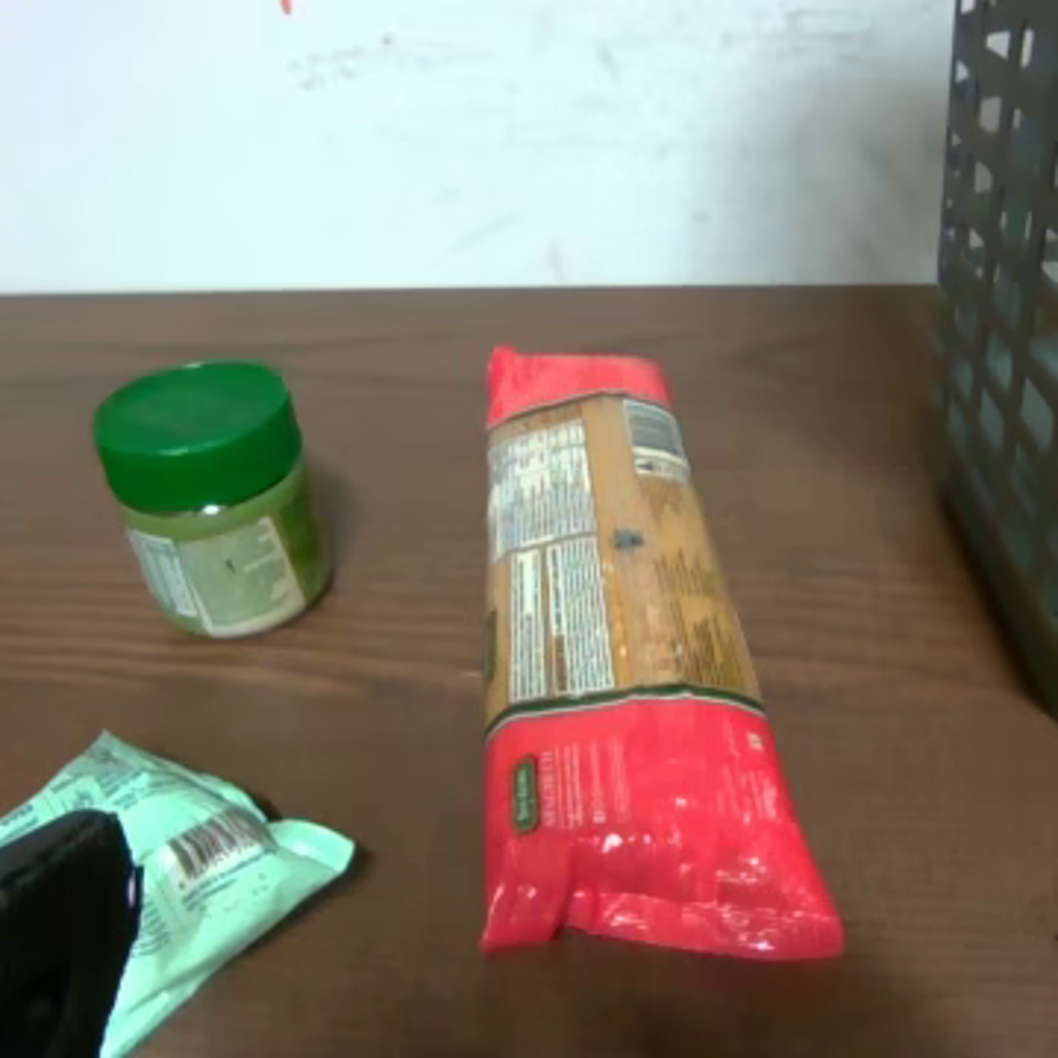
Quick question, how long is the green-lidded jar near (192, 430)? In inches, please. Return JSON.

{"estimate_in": 3.9}

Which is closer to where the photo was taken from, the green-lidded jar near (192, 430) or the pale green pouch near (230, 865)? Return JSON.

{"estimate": "pale green pouch"}

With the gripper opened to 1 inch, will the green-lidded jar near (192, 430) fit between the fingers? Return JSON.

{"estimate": false}

